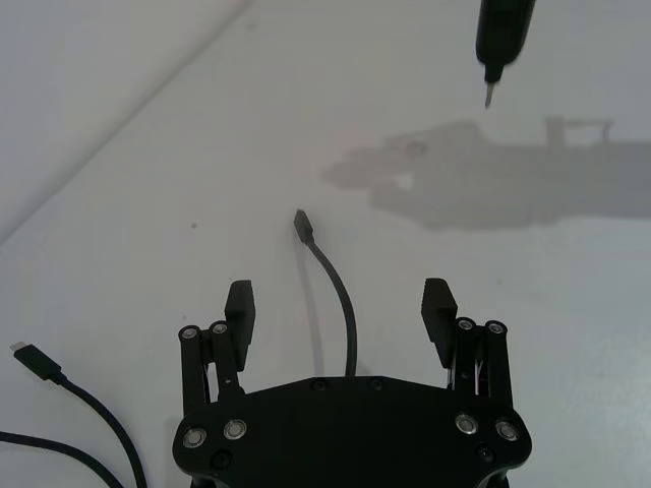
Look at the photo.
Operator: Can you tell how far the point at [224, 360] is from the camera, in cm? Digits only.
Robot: 13.6
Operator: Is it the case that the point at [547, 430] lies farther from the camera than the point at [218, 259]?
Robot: No.
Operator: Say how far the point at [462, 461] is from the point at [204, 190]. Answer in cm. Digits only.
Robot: 33.7
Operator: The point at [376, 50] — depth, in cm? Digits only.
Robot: 43.0
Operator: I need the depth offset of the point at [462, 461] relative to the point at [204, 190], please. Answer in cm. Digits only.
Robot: -28.7
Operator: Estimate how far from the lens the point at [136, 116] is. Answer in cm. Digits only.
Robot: 45.2
